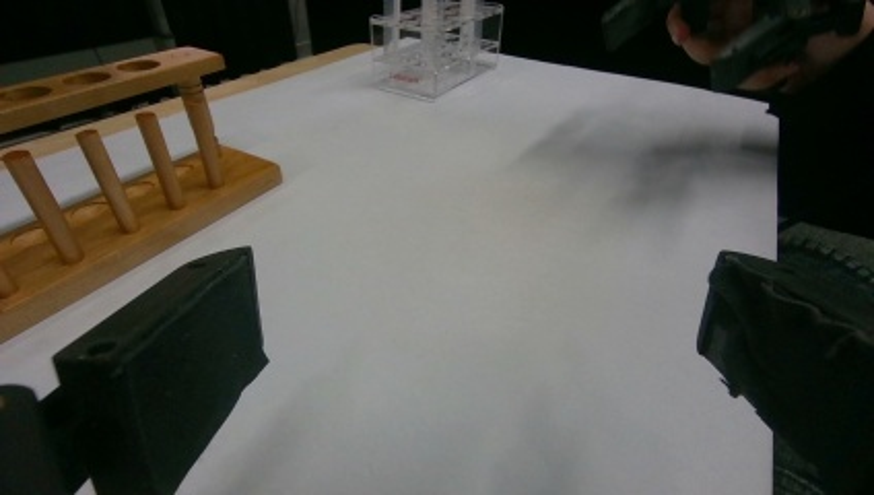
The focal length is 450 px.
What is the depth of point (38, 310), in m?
0.213
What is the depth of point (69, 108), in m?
0.226
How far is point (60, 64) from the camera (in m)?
1.377
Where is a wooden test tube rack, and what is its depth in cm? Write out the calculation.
Location: (89, 240)
Edges: (48, 79), (142, 260)
Size in the image = √((142 − 48)² + (260 − 79)²) = 204 px
Physical size ≈ 10.5 cm
Distance = focal length × physical size ÷ size in the image = 450 × 10.5 ÷ 204 = 23.2 cm
